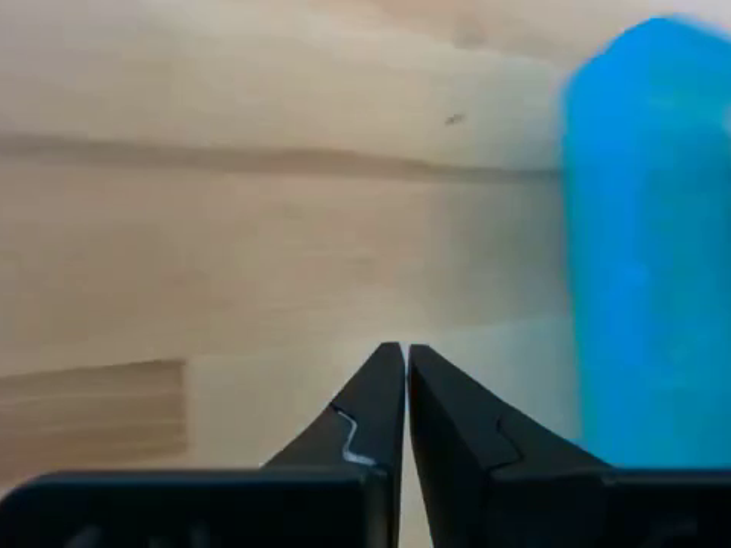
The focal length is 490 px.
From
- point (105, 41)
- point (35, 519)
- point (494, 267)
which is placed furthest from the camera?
point (494, 267)

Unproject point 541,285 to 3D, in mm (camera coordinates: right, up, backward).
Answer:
(71, -5, -200)

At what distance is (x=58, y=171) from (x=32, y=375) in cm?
5.1

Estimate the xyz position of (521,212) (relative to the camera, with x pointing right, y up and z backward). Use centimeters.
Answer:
(6.2, 2.5, -19.8)

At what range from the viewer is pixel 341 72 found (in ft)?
0.538

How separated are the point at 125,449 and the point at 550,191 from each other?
18.0 centimetres

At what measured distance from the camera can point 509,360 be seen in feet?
0.620

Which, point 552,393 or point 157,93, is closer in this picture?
point 157,93

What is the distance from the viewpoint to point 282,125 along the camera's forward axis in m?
0.153

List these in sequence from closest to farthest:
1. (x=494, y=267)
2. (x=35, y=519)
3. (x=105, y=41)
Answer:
(x=35, y=519), (x=105, y=41), (x=494, y=267)

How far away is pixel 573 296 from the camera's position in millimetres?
205

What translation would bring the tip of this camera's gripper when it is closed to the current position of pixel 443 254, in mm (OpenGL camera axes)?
(19, 27, -68)

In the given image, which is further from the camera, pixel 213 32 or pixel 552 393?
pixel 552 393

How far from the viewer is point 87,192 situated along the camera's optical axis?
0.126 metres

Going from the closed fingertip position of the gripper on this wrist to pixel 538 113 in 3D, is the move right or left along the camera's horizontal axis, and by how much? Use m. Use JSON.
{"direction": "right", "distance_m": 0.063}

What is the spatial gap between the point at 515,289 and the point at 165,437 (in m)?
0.134

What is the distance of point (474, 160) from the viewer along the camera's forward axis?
0.188 meters

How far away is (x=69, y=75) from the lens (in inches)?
4.98

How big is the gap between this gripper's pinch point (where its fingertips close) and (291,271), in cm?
5.6

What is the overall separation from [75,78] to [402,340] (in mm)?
122

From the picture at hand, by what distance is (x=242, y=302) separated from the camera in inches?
5.63

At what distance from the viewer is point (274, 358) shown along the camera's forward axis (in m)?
0.146

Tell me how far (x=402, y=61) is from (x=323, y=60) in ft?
0.102

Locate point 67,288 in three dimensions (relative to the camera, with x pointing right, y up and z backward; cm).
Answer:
(-7.5, -0.4, -12.3)

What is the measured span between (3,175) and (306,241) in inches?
3.13

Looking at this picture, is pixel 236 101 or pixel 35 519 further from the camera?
pixel 236 101

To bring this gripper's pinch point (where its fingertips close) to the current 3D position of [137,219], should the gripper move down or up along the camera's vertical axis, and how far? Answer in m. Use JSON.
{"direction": "up", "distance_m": 0.035}
